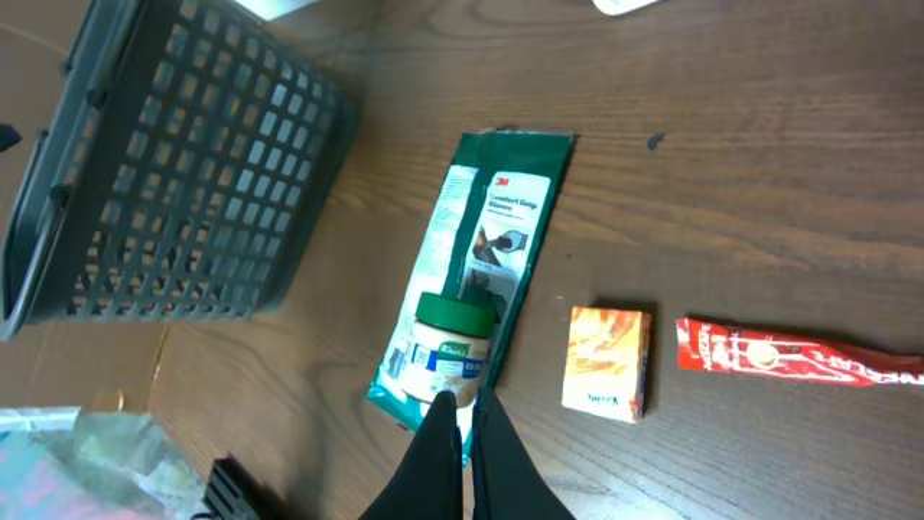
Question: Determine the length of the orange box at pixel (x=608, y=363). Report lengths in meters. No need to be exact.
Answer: 0.08 meters

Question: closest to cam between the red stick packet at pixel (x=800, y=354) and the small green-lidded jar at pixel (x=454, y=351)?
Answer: The red stick packet

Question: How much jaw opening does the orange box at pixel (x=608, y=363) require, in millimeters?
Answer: 54 millimeters

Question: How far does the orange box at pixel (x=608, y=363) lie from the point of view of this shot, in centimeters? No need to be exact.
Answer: 32 centimeters

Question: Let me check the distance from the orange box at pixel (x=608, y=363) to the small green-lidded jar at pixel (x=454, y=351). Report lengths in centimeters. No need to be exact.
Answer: 12 centimeters

